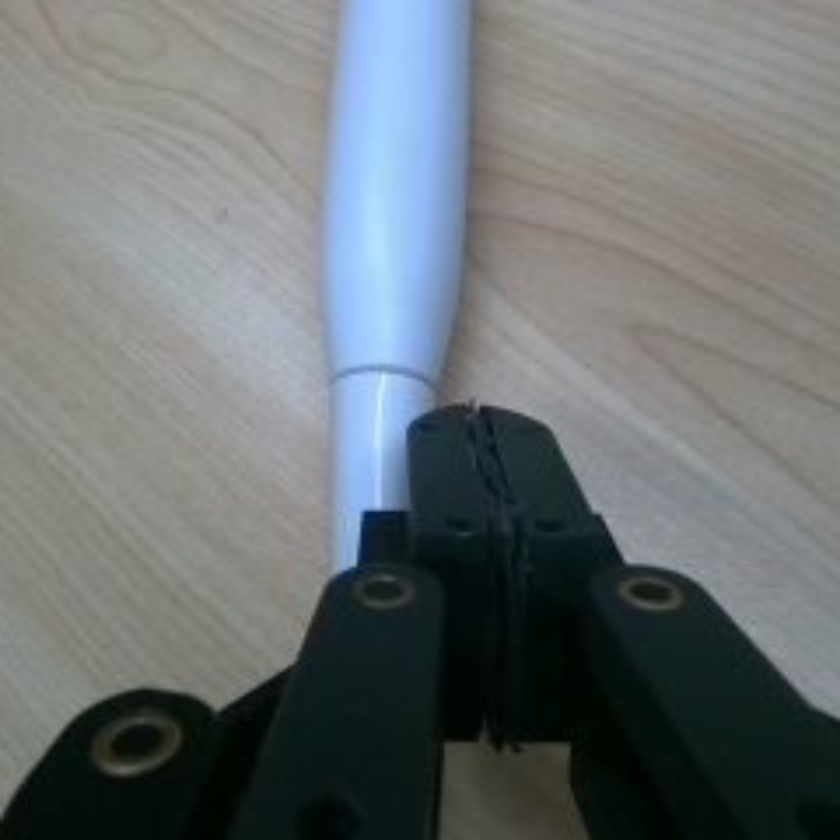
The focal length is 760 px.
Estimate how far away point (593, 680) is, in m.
0.072
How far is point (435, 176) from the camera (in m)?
0.129
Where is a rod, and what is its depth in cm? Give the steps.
Location: (393, 264)
Opposite edges: (325, 283), (461, 286)
Apparent size = √((461 - 325)² + (286 - 283)²) = 136 px
Actual size ≈ 2.3 cm
Distance = focal length × actual size / apparent size = 760 × 2.3 / 136 = 12.9 cm
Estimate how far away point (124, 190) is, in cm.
15.4
